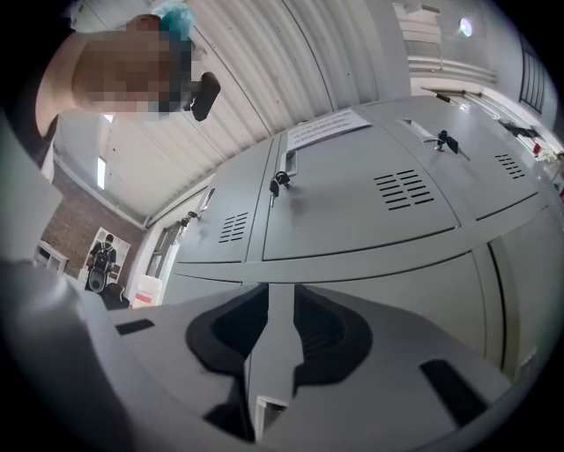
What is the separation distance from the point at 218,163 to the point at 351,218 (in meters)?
1.989

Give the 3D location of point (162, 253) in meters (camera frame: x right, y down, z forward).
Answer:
(-2.482, 0.648, 2.193)

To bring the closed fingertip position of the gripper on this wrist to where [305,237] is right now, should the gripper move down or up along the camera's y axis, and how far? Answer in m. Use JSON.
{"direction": "up", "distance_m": 0.034}

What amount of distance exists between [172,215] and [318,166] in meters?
3.168

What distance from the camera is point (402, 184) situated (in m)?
0.142

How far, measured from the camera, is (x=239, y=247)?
0.223 m

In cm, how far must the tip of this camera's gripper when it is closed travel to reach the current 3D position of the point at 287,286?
5.2

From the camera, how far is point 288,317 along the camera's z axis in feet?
0.430

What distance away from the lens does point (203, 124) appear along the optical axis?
120.6 centimetres

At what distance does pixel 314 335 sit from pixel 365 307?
3.8 centimetres

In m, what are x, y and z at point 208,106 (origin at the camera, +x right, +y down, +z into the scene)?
(-0.159, -0.252, 0.212)

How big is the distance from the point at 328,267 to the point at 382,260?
5.9cm

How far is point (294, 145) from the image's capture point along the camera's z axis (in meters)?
0.317

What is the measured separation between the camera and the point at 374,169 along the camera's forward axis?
0.571 feet

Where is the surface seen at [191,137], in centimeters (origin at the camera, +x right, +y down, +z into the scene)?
(-114.1, -107.9, 132.7)

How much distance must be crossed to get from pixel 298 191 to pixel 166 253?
3.057 m

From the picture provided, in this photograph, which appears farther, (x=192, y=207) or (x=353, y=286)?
(x=192, y=207)

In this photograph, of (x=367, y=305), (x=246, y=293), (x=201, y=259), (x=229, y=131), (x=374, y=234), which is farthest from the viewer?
(x=229, y=131)

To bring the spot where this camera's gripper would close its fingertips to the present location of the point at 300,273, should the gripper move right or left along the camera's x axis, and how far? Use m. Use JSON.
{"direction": "right", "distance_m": 0.029}

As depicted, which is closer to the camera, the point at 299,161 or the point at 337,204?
the point at 337,204

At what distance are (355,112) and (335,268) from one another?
425 mm

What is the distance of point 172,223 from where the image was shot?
2626 millimetres

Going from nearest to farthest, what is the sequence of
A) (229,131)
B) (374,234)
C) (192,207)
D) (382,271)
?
(382,271) < (374,234) < (229,131) < (192,207)

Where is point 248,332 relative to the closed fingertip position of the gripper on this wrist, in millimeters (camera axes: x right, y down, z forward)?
(-16, 23, -31)

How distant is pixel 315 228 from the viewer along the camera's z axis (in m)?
0.174

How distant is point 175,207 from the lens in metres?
2.193

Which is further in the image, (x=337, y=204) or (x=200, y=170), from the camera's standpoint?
(x=200, y=170)
